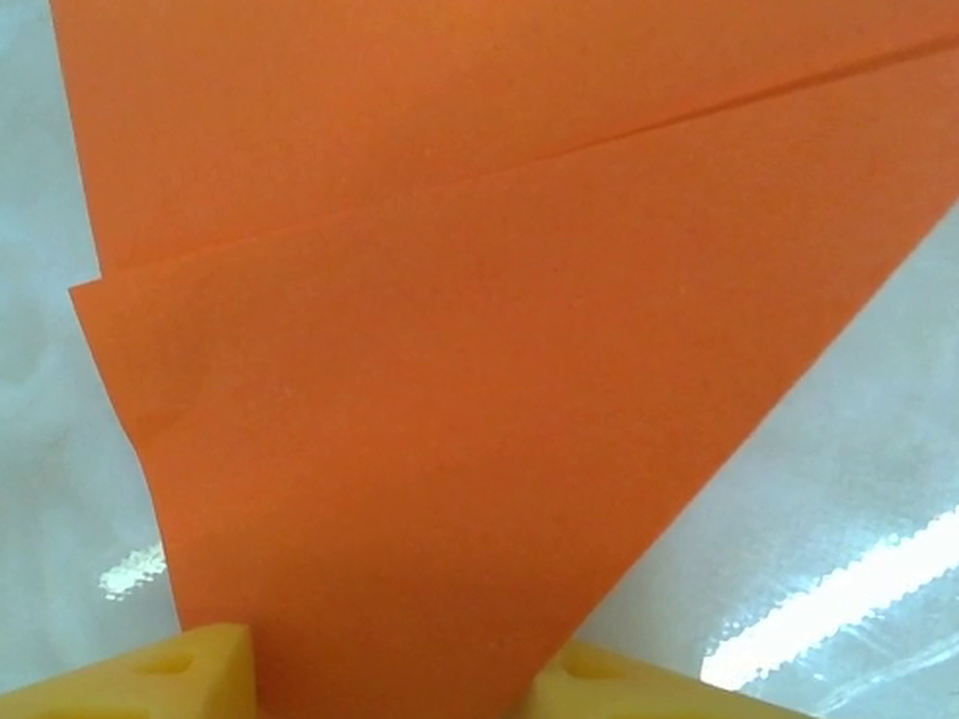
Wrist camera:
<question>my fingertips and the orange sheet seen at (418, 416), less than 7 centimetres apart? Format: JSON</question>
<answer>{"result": true}</answer>
